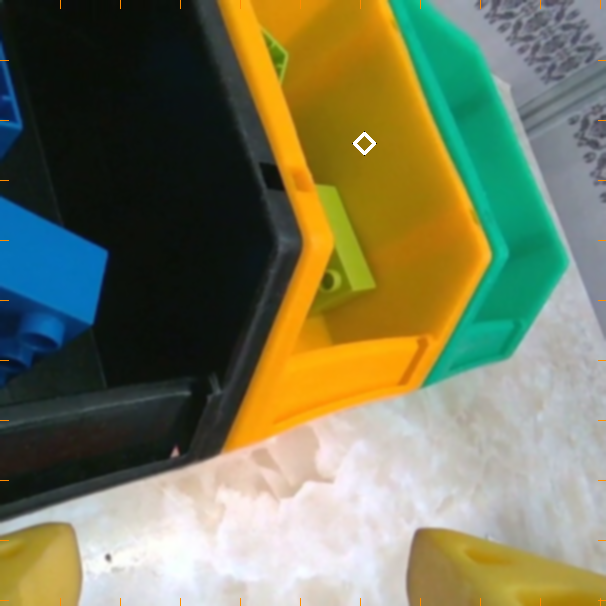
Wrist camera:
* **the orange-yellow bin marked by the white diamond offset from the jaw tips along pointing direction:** 18.3 cm.
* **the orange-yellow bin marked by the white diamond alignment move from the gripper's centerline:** Right 5.0 cm and up 4.5 cm.
